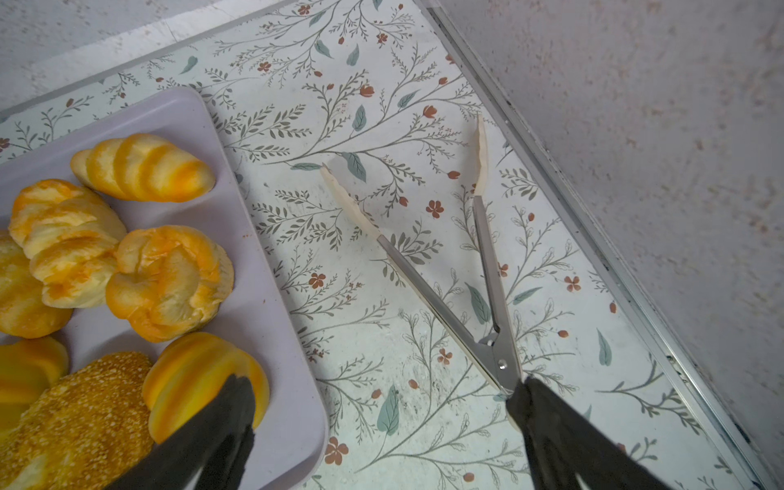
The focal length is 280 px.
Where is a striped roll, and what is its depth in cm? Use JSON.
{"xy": [143, 167], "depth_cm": 24.8}
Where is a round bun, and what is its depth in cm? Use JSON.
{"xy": [169, 282], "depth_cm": 20.2}
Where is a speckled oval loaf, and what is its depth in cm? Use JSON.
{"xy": [81, 416], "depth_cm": 18.7}
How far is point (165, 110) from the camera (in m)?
0.30
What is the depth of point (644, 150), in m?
0.23
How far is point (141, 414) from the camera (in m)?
0.20
